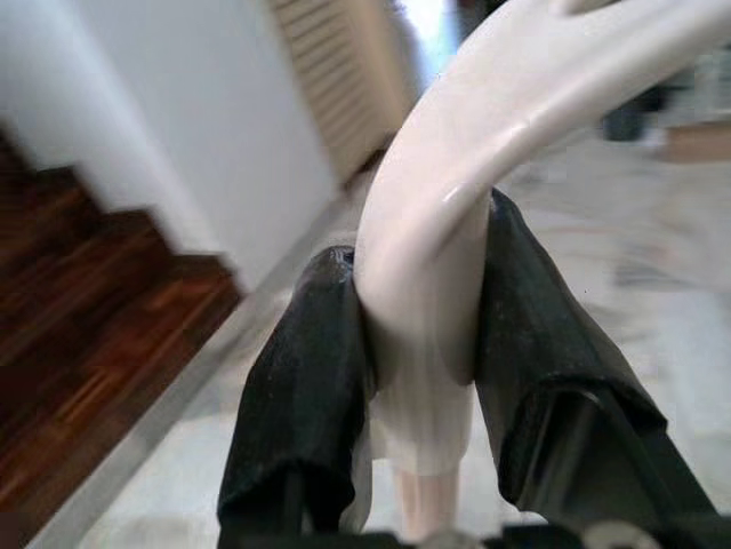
the spot at [640, 50] distance from viewpoint: 7.6cm
estimated depth of the spot at [447, 364]: 7.7cm
measured depth of the spot at [399, 285]: 6.5cm
distance between the spot at [690, 18] and the spot at [438, 374]: 6.9cm
distance camera to the spot at [690, 18]: 7.2cm
viewer distance to the spot at [438, 374]: 7.9cm
spatial distance the spot at [399, 285] to the spot at [553, 273]: 2.5cm
